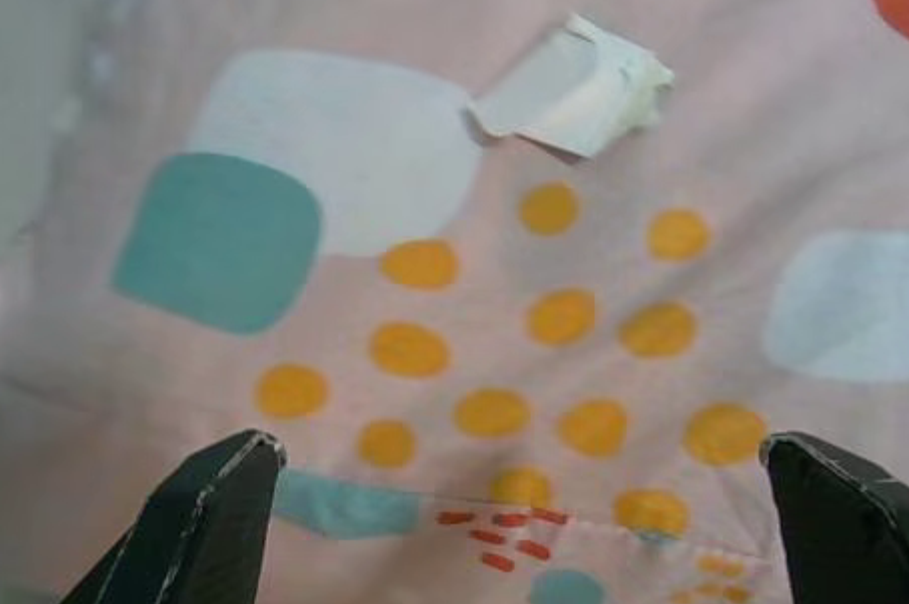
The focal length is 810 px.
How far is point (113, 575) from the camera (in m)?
0.08
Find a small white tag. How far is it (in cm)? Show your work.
Position in the image: (573, 83)
Opposite edges: (529, 140), (637, 45)
Apparent span = sqrt((637 - 529)^2 + (140 - 45)^2) = 144 px
True span: about 3.5 cm
Depth = focal length * true span / apparent span = 810 * 3.5 / 144 = 19.7 cm
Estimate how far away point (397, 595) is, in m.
0.20
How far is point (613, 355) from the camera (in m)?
0.20
